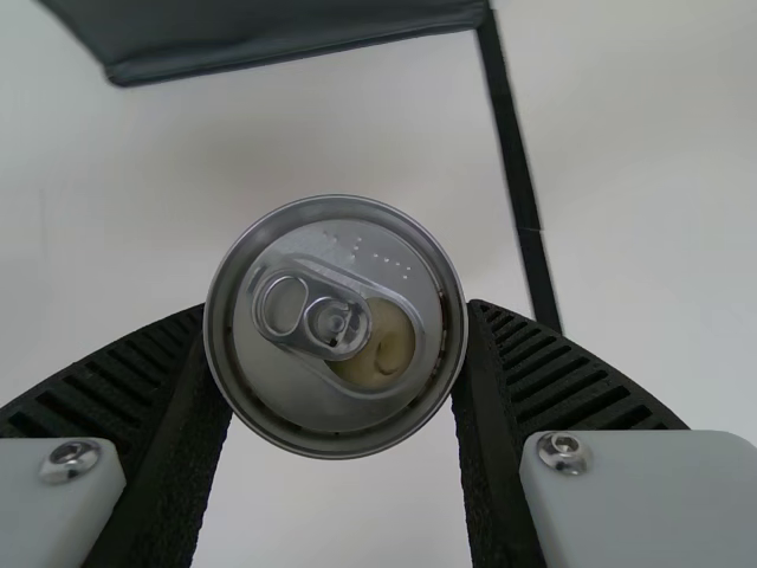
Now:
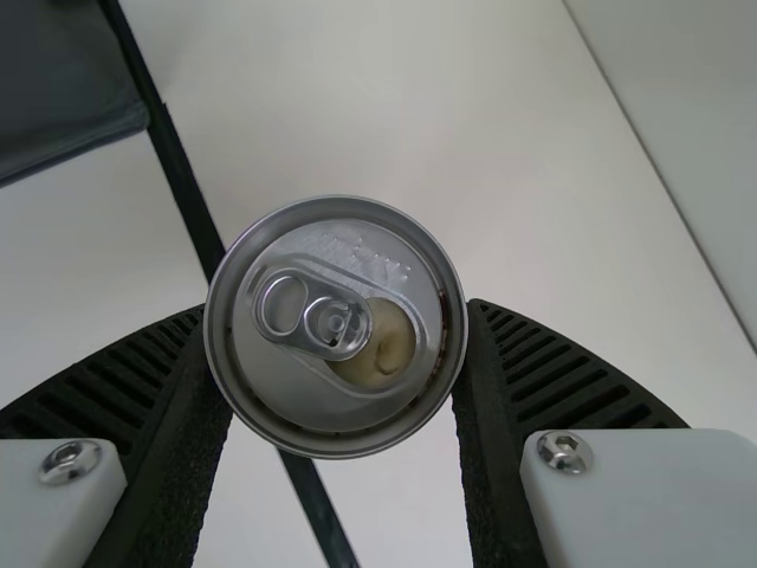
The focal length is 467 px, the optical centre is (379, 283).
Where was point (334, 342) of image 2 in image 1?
moved
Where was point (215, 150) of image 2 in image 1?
[536, 60]
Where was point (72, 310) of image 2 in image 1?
[383, 167]
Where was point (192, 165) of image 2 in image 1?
[512, 68]
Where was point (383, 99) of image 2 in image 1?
[703, 48]
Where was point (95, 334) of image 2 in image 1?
[398, 192]
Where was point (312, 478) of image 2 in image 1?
hidden
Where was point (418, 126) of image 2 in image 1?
[732, 79]
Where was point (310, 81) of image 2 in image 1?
[635, 17]
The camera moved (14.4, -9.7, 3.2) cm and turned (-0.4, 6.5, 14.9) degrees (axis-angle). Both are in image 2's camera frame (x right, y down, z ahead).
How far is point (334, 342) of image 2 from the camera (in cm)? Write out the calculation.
In image 1: it moved, so can't triangulate
Depth ≈ 9.4 cm
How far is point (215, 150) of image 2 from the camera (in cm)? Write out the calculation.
In image 1: (536, 60)
Lens distortion: small
Corrected for the turn = (536, 60) rotated by (0.4, -6.5, -14.9) degrees = (419, 36)
Shift in x = 419 − 215 = 204 px
Pixels from centre = 419 − 379 = 40 px
Depth = (focal length × move right − pixels from centre × move ahead) / shift = (467 × 14.4 − 40 × 3.2) / 204 = (6724.8 − 128) / 204 = 6596.8 / 204 = 32.3 cm
